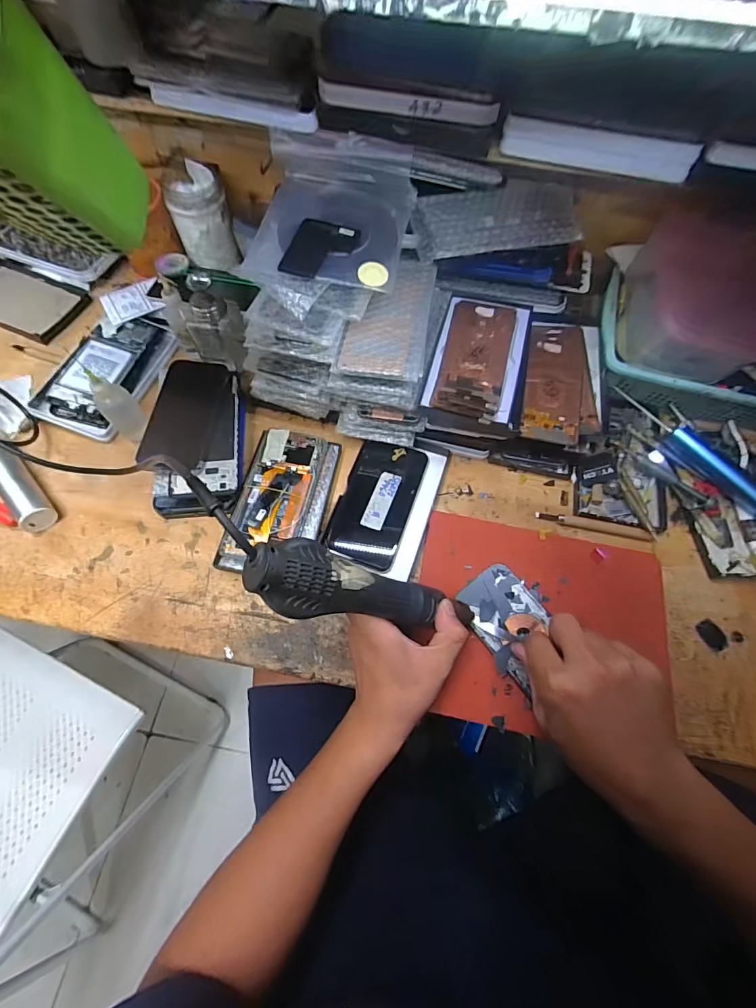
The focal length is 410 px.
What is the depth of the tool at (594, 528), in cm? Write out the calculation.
Opposite edges: (534, 514), (653, 537)
Physical span across the line of sight ≈ 13.5 cm
Apparent span = √((653 - 534)² + (537 - 514)²) = 121 px
Distance from the camera = focal length × physical span / apparent span = 410 × 13.5 / 121 = 45.7 cm
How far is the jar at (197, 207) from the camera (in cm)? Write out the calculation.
Opposite edges: (185, 157), (214, 271)
Physical span across the line of sight ≈ 15.8 cm
Apparent span = √((214 - 185)² + (271 - 157)²) = 118 px
Distance from the camera = focal length × physical span / apparent span = 410 × 15.8 / 118 = 54.9 cm
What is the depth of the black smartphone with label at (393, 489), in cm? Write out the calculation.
Opposite edges: (394, 445), (354, 561)
Physical span across the line of sight ≈ 13.9 cm
Apparent span = √((394 - 354)² + (561 - 445)²) = 123 px
Distance from the camera = focal length × physical span / apparent span = 410 × 13.9 / 123 = 46.3 cm
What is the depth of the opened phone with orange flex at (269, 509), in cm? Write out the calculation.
Opposite edges: (295, 432), (240, 573)
Physical span across the line of sight ≈ 17.0 cm
Apparent span = √((295 - 240)² + (573 - 432)²) = 151 px
Distance from the camera = focal length × physical span / apparent span = 410 × 17.0 / 151 = 46.2 cm
